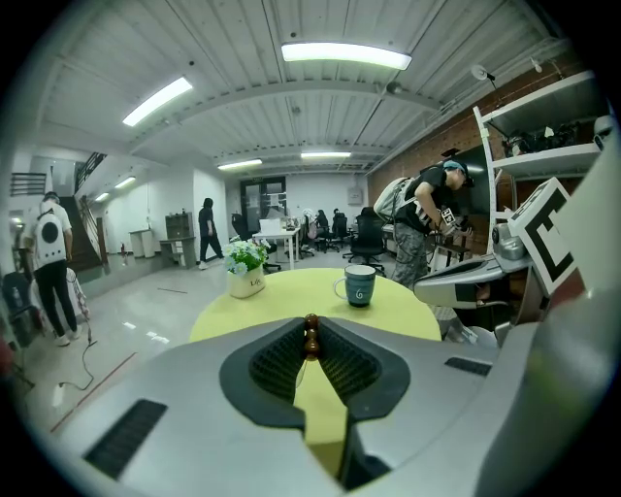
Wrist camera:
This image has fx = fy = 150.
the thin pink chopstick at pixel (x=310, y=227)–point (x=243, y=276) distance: Not found.
